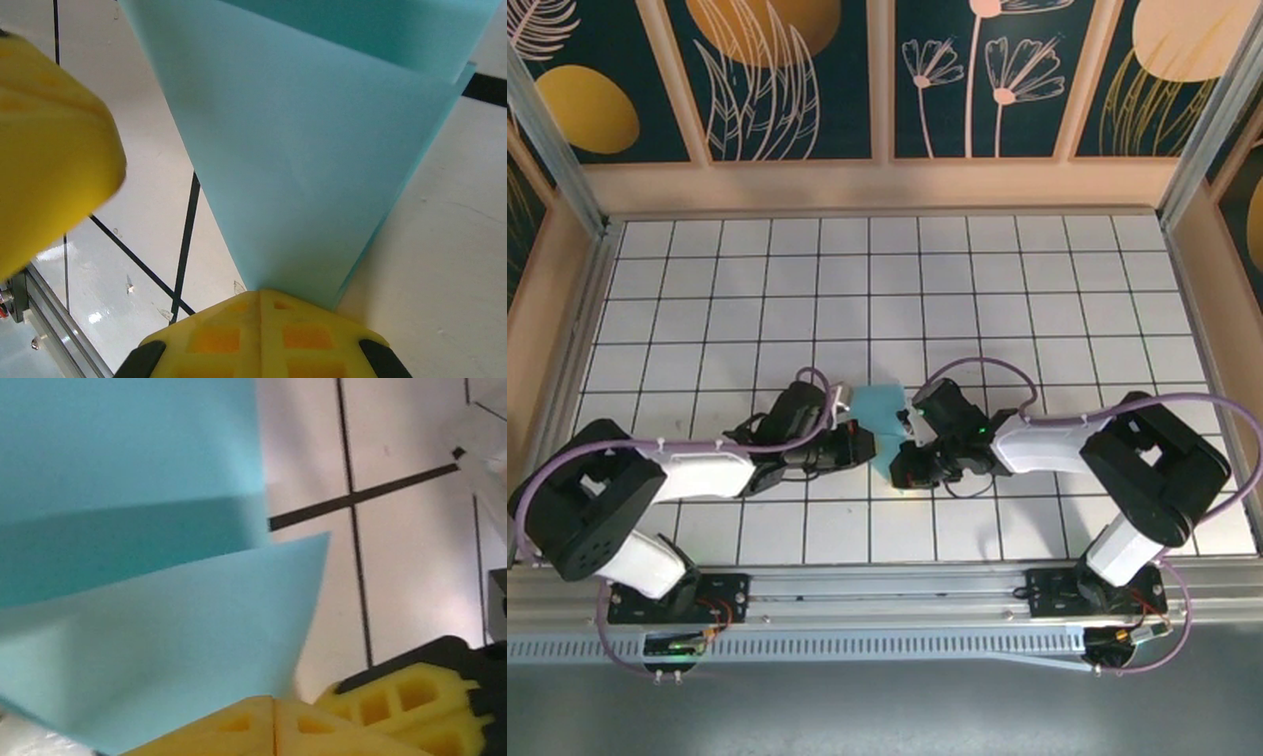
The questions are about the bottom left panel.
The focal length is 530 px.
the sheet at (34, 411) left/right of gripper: left
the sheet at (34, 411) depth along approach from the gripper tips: 29 mm
